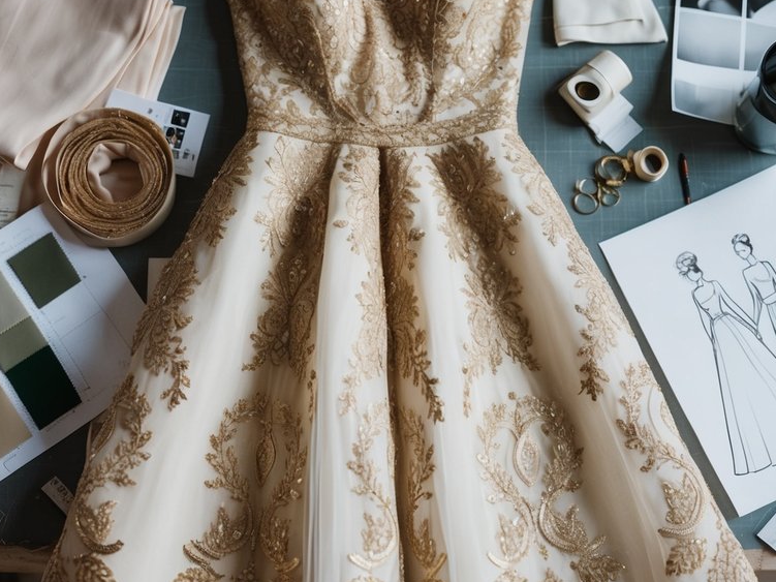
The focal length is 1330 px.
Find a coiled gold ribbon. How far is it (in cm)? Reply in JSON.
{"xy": [110, 175], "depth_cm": 163.3}
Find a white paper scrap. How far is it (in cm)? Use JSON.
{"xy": [172, 126], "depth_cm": 166.8}
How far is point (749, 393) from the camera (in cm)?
156.4
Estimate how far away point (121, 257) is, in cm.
160.9
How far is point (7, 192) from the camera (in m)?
1.633
